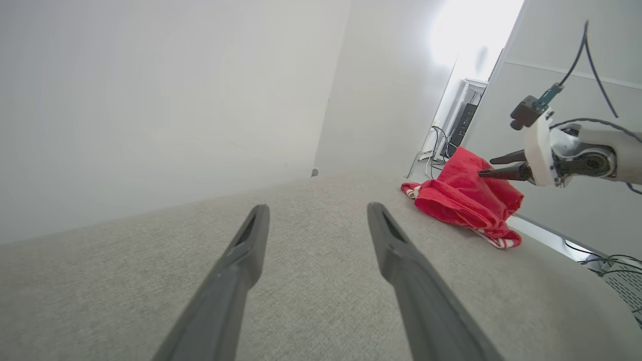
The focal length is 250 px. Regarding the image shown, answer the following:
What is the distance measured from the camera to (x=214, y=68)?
1.187 feet

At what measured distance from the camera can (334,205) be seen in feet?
1.126

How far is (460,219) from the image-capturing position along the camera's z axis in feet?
1.146

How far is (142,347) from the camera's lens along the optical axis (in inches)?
5.47

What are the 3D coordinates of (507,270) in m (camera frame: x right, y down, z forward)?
(0.218, 0.116, 0.280)

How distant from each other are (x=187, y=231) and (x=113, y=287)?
0.078m

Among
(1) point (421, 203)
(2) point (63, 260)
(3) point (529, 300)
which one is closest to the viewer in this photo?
(2) point (63, 260)

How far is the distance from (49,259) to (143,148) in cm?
18.6

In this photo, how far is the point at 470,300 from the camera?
8.83 inches

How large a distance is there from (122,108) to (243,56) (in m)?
0.182

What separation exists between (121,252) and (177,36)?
0.866ft

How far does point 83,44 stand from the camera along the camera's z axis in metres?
0.248

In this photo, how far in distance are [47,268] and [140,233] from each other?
0.067 m

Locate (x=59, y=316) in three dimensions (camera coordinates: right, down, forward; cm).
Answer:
(-16.4, 9.2, 14.4)

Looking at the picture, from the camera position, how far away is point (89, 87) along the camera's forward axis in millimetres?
267

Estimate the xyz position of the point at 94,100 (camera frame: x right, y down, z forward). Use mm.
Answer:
(-260, -81, 275)

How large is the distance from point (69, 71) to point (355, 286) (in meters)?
0.361

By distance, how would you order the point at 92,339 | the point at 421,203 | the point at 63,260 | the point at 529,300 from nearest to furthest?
the point at 92,339 → the point at 63,260 → the point at 529,300 → the point at 421,203

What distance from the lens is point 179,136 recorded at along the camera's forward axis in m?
0.365

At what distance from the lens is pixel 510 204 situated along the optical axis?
1.205ft

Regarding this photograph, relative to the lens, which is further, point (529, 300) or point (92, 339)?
point (529, 300)

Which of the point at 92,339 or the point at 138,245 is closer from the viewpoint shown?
the point at 92,339

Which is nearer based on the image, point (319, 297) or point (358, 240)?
point (319, 297)
